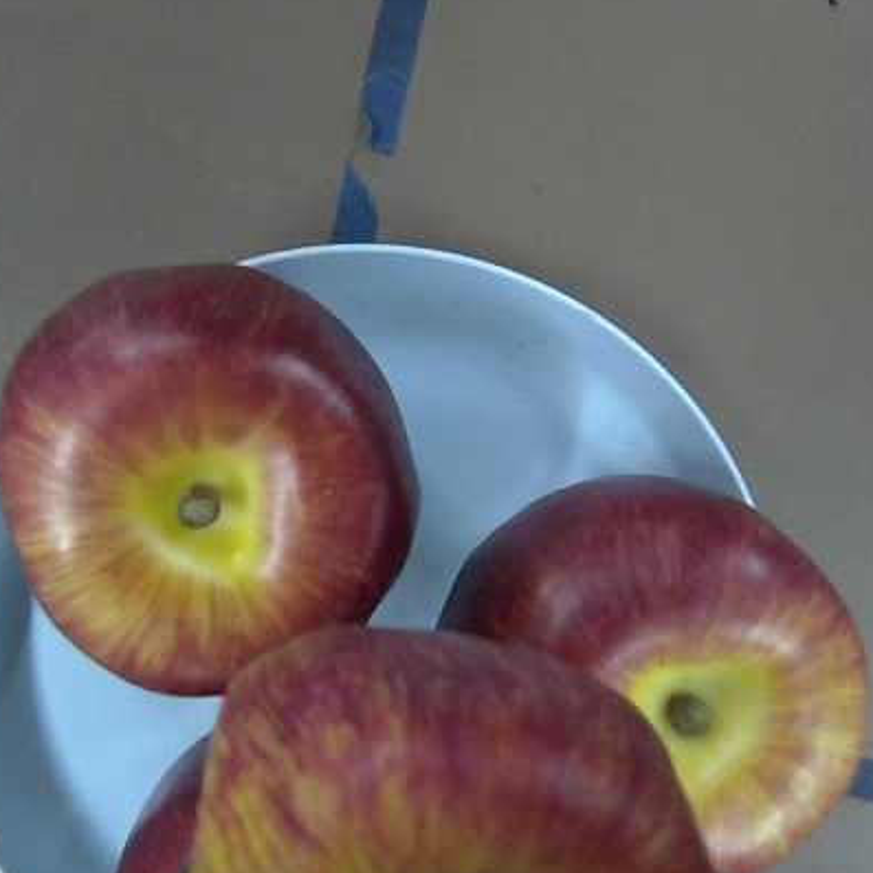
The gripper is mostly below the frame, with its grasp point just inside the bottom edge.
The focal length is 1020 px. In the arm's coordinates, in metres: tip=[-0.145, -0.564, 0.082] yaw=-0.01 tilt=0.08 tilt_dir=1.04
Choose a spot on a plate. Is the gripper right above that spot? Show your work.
Plate: pixel (526, 399)
Spot straight below the gripper: (398, 711)
Error right in the picture ≈ 0.030 m
Error up in the picture ≈ 0.073 m
Picture right, in the arm's axes = (cos(yaw), sin(yaw)) = (cos(-0.01), sin(-0.01)) = (1.000, -0.010)
Picture up, in the arm's axes = (-sin(yaw), cos(yaw)) = (0.010, 1.000)
Move = error right * picture right + error up * picture up = 0.030 * (1.000, -0.010) + 0.073 * (0.010, 1.000) = (0.031, 0.073) m
Goal = tip + move = (-0.145, -0.564) + (0.031, 0.073) = (-0.114, -0.491) m
Length of the move = sqrt(0.031^2 + 0.073^2) = 0.079 m
Lined up (within 0.02 m)? 0.079 >= 0.02, so no
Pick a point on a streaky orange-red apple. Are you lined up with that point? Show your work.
Streaky orange-red apple: pixel (445, 819)
Spot straight below the gripper: (398, 711)
Error right in the picture ≈ -0.004 m
Error up in the picture ≈ 0.024 m, ignoring height (the point only appears below the landing spot because of the viewpoint)
Picture right, in the arm's axes = (cos(yaw), sin(yaw)) = (cos(-0.01), sin(-0.01)) = (1.000, -0.010)
Picture up, in the arm's axes = (-sin(yaw), cos(yaw)) = (0.010, 1.000)
Move = error right * picture right + error up * picture up = -0.004 * (1.000, -0.010) + 0.024 * (0.010, 1.000) = (-0.004, 0.024) m
Goal = tip + move = (-0.145, -0.564) + (-0.004, 0.024) = (-0.149, -0.540) m
Length of the move = sqrt((-0.004)^2 + 0.024^2) = 0.024 m
Lined up (within 0.02 m)? 0.024 >= 0.02, so no
